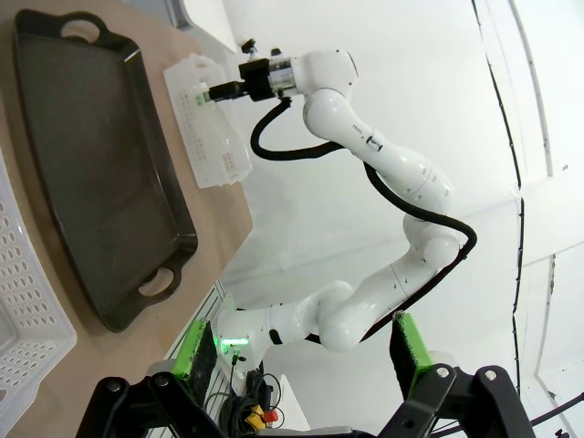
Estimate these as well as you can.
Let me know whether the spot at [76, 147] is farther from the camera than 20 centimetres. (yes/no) yes
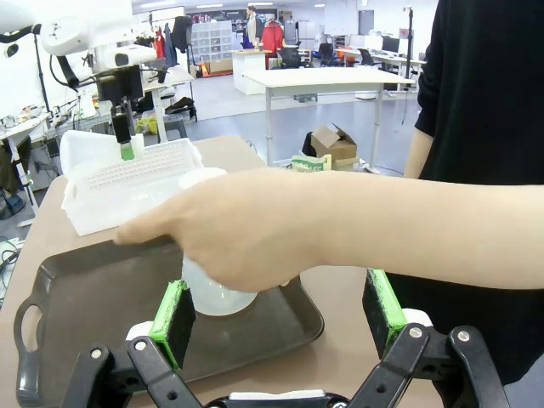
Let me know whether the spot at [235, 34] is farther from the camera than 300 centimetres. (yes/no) yes
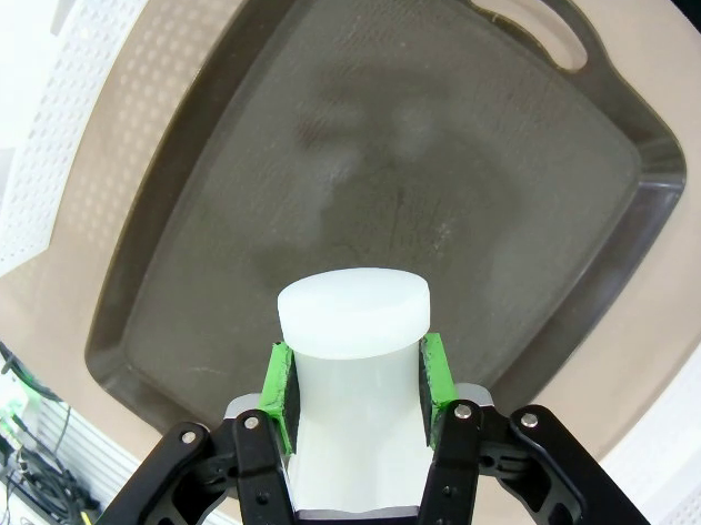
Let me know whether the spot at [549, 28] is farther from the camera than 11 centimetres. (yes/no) yes
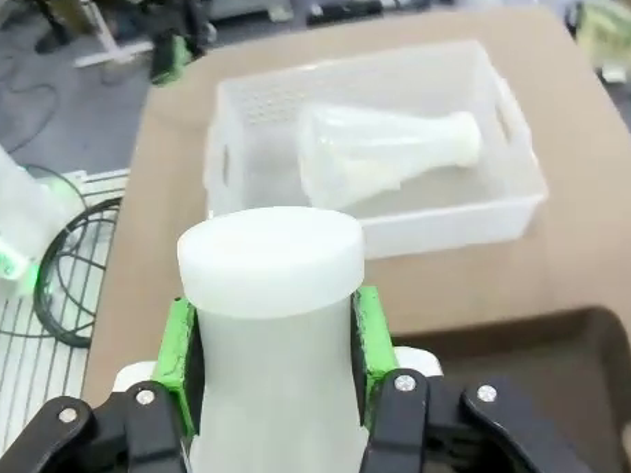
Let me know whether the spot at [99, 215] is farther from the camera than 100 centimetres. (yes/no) no
